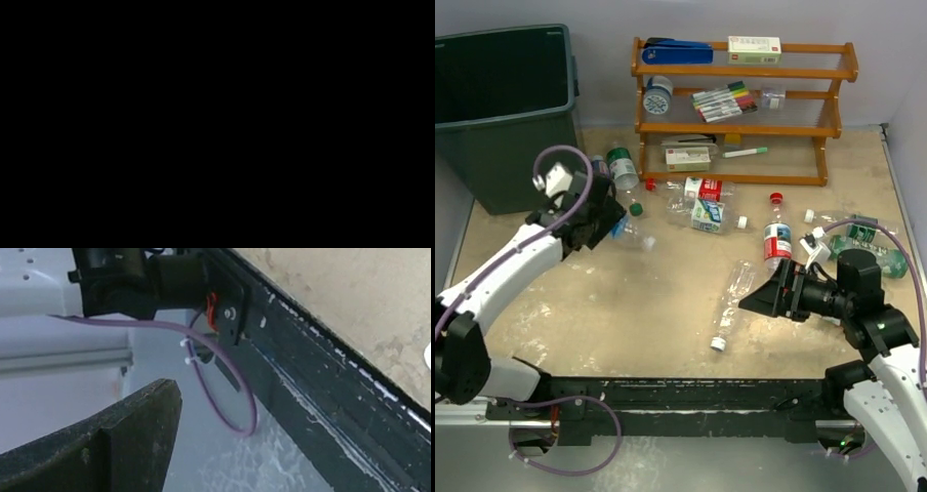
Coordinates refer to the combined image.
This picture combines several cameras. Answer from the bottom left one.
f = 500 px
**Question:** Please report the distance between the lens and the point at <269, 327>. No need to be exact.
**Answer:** ~49 centimetres

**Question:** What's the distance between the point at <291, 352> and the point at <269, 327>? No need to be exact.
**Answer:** ~5 centimetres

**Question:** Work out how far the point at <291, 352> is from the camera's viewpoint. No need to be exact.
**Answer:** ~46 centimetres

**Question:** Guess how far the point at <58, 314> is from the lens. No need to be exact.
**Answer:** ~53 centimetres

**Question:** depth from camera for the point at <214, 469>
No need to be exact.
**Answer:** ~65 centimetres

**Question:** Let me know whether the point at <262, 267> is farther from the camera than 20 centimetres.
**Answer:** Yes

